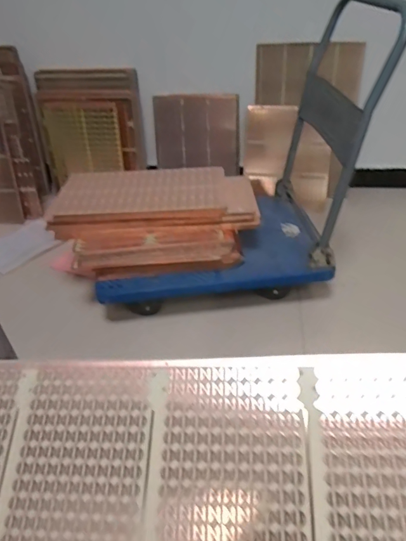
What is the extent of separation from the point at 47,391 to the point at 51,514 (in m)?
0.089

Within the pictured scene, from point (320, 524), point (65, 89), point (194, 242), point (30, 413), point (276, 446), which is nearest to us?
point (320, 524)

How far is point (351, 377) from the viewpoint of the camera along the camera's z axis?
0.991 feet

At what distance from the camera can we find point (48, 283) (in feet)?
4.722

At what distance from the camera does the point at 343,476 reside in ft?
0.905

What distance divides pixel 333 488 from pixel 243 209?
0.919 meters

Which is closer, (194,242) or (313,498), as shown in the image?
(313,498)

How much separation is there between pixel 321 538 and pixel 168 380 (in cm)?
14.6

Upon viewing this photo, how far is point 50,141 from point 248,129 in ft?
2.667

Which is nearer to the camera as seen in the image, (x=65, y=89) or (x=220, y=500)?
(x=220, y=500)

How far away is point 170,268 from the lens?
1167 mm

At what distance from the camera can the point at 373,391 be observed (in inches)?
11.54

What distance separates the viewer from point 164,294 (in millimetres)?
1200

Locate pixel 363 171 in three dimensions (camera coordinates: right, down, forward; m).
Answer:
(0.684, -0.423, 1.783)

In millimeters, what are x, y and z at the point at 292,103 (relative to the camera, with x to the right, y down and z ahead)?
(359, -673, 1685)

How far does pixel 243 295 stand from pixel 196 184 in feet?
1.163

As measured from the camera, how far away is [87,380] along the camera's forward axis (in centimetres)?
34.5

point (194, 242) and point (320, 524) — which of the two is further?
point (194, 242)

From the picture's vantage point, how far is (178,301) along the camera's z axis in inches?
49.82

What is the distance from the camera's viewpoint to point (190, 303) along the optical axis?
126.9 centimetres

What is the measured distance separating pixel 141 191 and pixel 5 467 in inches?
37.85

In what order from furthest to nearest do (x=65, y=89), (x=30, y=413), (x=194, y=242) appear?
1. (x=65, y=89)
2. (x=194, y=242)
3. (x=30, y=413)

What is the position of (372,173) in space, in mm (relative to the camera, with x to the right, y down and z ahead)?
(725, -415, 1782)
